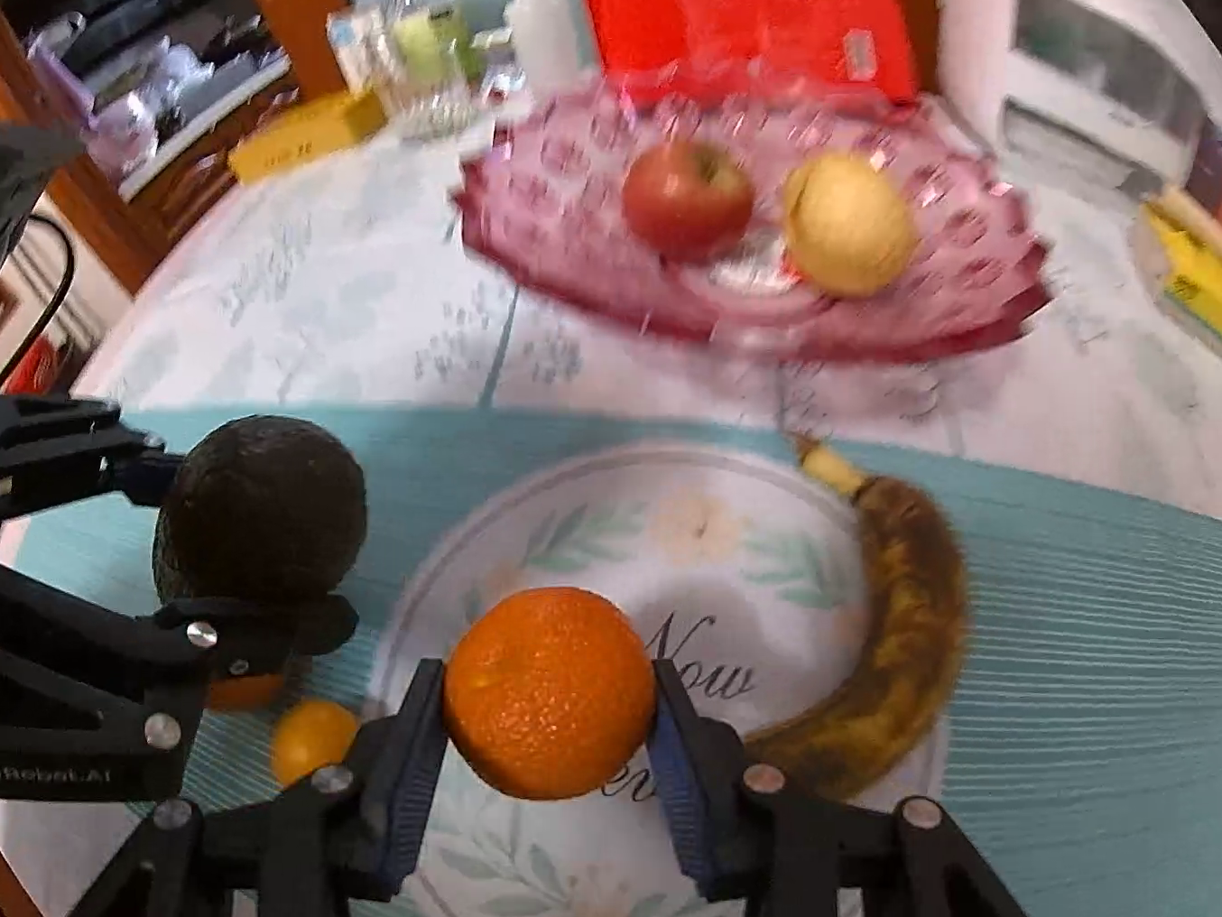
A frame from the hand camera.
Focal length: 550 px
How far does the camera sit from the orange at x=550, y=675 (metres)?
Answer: 0.099
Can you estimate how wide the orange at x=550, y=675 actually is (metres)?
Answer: 0.041
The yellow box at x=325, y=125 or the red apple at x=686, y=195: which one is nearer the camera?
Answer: red apple
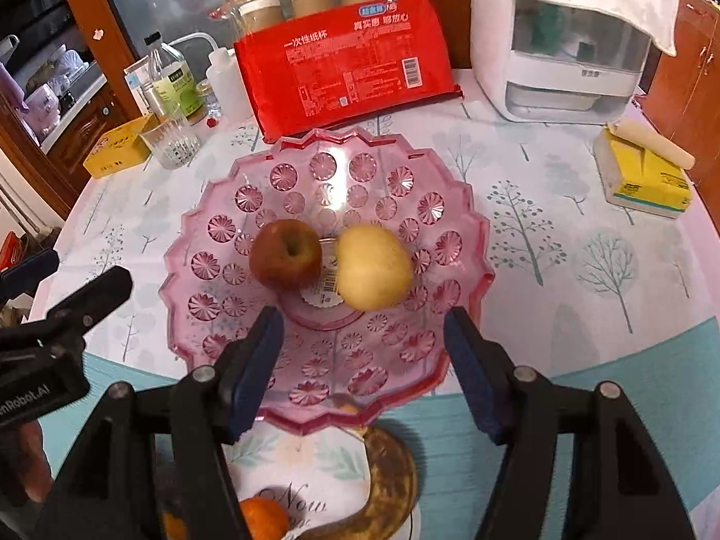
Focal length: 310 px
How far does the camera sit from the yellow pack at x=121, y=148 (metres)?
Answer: 0.440
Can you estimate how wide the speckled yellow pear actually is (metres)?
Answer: 0.056
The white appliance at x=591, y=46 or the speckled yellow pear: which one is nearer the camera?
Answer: speckled yellow pear
